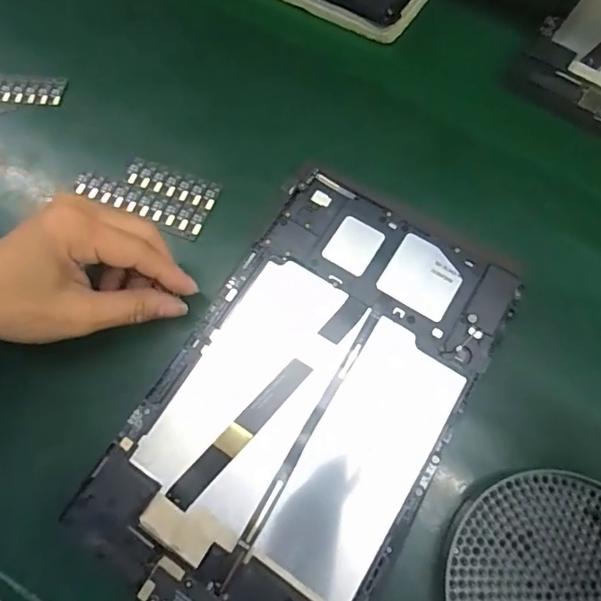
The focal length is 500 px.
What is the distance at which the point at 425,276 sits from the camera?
29.1 cm

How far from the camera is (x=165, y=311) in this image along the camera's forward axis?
0.975 ft

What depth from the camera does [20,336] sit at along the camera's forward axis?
273 mm

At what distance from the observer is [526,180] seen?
329 mm

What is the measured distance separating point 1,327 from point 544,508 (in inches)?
11.72

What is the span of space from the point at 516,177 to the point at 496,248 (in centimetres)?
6.2

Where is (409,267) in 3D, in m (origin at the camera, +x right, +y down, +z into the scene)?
(0.065, -0.021, 0.293)

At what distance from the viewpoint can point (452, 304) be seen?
286mm

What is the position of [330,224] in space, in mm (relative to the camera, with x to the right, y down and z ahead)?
(19, -48, 303)

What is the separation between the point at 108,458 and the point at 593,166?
1.159 ft

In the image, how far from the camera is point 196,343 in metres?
0.292

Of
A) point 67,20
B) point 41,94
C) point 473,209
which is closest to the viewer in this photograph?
point 473,209

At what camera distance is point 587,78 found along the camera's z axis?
13.48 inches

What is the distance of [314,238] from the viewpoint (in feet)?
0.993

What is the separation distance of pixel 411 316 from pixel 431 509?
105mm

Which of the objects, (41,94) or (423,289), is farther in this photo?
(41,94)

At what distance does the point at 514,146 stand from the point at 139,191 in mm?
266

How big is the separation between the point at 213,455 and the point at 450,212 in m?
0.200

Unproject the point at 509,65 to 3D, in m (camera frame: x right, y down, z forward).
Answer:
(0.158, -0.179, 0.353)

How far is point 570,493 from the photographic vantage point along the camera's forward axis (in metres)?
0.273

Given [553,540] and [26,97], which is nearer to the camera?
[553,540]

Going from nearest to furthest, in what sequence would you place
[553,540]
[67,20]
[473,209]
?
1. [553,540]
2. [473,209]
3. [67,20]

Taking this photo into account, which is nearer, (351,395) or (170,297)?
(170,297)
